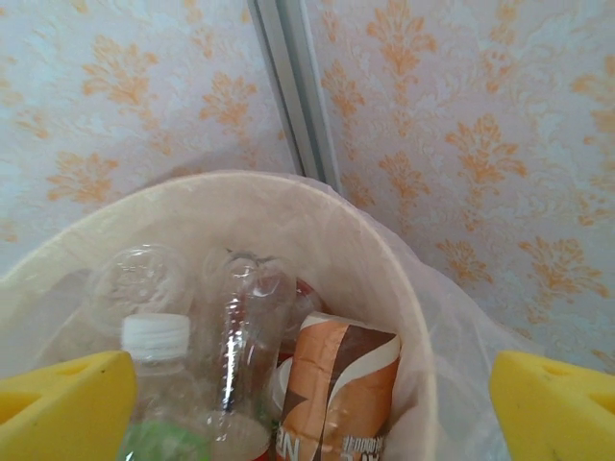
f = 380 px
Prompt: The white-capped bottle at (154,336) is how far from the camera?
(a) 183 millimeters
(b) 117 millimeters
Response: a

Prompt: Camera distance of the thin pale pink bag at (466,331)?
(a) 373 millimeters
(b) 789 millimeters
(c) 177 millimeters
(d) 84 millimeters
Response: c

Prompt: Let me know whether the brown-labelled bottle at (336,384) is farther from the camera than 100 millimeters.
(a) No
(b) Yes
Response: b

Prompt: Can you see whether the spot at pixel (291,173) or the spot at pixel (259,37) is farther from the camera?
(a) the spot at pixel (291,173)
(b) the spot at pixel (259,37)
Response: a

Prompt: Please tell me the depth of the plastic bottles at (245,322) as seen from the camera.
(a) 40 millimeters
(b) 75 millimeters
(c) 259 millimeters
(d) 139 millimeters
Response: c

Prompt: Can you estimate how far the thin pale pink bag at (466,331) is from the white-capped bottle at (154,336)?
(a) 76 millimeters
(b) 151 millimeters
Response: b

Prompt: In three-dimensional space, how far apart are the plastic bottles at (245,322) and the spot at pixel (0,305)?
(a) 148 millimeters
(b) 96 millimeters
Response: a

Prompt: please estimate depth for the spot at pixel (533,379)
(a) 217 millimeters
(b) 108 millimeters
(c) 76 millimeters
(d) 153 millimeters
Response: c

